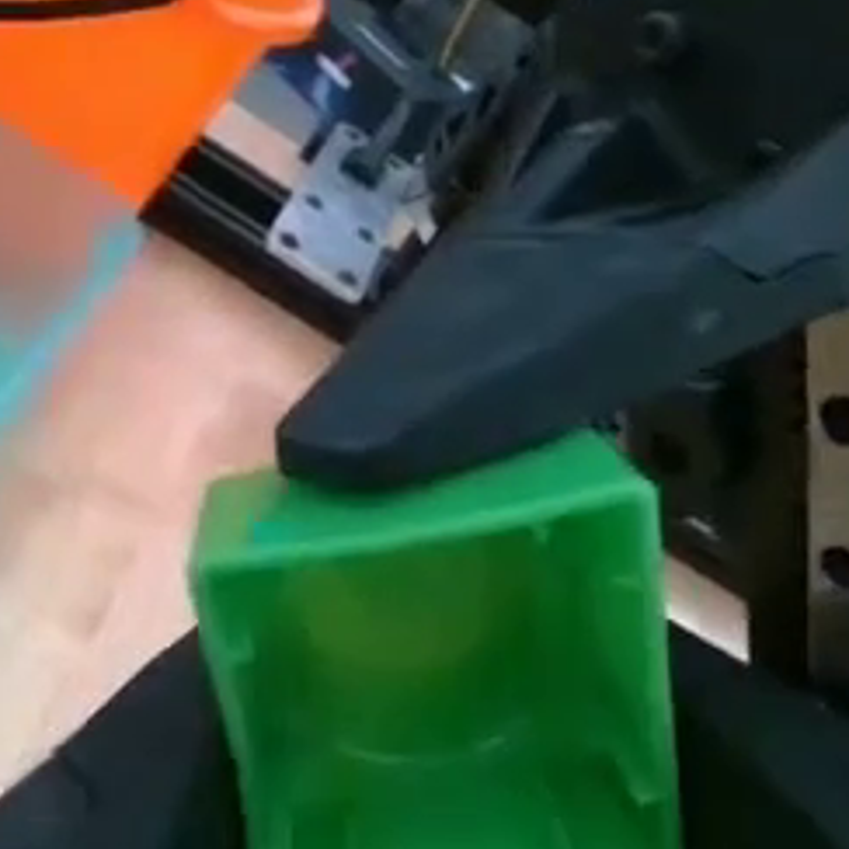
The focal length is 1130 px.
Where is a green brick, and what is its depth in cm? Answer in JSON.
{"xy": [433, 697], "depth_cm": 8.5}
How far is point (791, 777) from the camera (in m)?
0.070
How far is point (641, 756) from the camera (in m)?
0.081
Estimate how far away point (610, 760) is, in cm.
8.4
